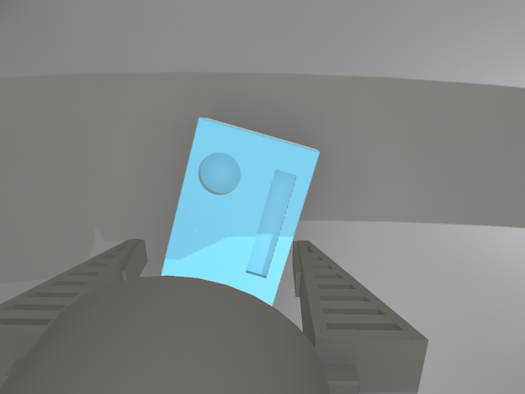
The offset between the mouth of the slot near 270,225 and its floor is 0.3 cm.
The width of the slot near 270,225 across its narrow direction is 1.1 cm.
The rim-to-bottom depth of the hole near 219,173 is 0.6 cm.
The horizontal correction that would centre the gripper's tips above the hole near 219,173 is 2.8 cm.
